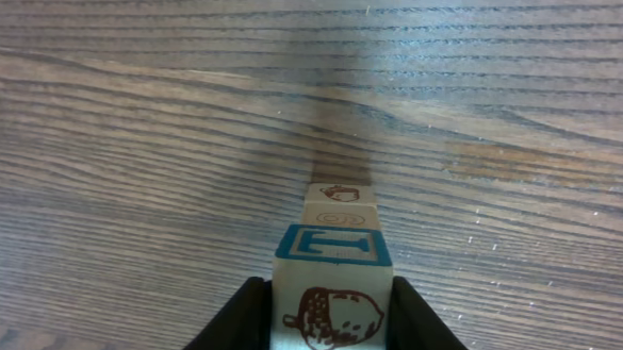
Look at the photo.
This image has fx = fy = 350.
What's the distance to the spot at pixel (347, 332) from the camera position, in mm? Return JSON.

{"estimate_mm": 83}

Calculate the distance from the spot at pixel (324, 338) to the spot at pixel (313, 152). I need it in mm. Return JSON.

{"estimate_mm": 101}

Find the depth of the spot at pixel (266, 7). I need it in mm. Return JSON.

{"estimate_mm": 157}

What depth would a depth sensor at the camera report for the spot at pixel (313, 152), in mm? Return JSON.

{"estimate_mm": 170}

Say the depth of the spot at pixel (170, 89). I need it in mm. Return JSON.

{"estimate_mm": 169}

